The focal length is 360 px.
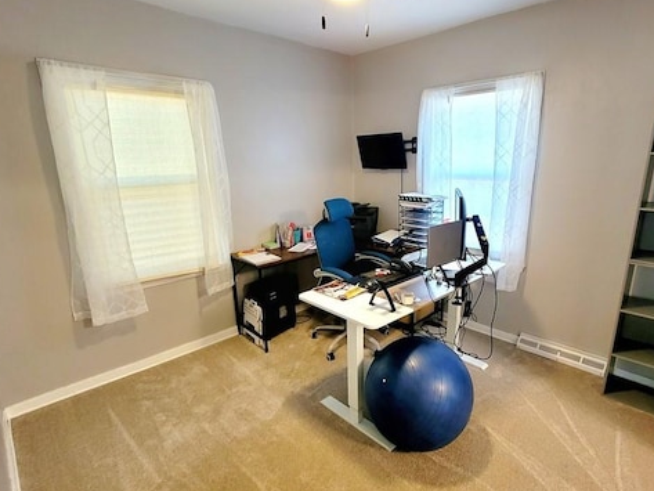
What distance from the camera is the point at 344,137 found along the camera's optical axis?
3879 millimetres

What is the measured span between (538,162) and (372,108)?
5.73 feet

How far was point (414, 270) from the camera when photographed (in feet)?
8.04

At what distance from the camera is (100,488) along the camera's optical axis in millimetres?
1834

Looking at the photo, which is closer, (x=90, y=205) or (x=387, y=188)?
(x=90, y=205)

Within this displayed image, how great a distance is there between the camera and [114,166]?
2.45 meters

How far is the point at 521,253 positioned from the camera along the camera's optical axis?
272cm

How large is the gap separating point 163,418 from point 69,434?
494 mm

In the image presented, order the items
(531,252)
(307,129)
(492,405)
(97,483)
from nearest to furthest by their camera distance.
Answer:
(97,483)
(492,405)
(531,252)
(307,129)

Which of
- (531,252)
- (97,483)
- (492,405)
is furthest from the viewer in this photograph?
(531,252)

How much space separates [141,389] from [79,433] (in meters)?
0.44

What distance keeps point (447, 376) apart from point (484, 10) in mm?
2522

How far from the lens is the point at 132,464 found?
6.47 ft

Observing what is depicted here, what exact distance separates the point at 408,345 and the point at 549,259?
1.55 metres

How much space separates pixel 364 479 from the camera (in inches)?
69.3

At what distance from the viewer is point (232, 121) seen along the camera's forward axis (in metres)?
3.06

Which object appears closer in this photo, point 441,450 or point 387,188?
point 441,450

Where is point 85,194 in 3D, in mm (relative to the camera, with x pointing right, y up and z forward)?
(-1468, 309, 2372)

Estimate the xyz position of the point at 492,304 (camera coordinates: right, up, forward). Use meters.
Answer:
(1.47, -0.52, 3.06)

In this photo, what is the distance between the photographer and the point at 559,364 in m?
2.61

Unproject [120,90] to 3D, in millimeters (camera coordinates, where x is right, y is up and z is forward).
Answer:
(-1322, 1003, 2514)

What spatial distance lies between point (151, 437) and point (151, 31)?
2598mm

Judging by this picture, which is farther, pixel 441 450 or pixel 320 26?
pixel 320 26
